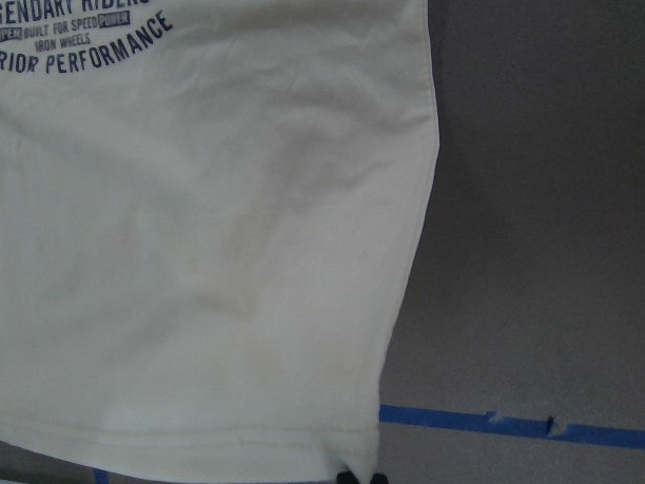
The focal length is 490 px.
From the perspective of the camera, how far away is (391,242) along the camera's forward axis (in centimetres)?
24.5

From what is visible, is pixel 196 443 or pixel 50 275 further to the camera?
pixel 50 275

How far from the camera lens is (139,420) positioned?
26.3cm

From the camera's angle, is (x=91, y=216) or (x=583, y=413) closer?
(x=583, y=413)

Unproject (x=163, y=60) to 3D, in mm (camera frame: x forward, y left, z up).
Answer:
(255, 83, 95)

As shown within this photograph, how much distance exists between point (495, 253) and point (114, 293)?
0.678 ft

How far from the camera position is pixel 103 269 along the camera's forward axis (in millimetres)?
275

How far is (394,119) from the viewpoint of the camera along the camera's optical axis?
9.44 inches

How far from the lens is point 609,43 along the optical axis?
0.219 meters

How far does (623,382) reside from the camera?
0.243m

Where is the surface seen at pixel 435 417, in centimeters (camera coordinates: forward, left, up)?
(26.3, -6.1, -9.4)

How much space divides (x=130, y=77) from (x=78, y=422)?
19.3 cm

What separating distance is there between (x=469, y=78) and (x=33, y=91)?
0.236 m

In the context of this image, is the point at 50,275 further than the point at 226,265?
Yes

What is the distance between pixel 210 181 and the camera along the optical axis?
25.7 cm

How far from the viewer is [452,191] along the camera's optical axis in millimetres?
242

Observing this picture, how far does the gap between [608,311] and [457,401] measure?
0.286 feet

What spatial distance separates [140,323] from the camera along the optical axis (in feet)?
0.877

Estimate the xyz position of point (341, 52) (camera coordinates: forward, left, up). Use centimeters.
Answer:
(23.9, -1.0, 9.3)

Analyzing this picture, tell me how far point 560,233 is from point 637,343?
2.61 inches

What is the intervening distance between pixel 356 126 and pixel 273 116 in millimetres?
43
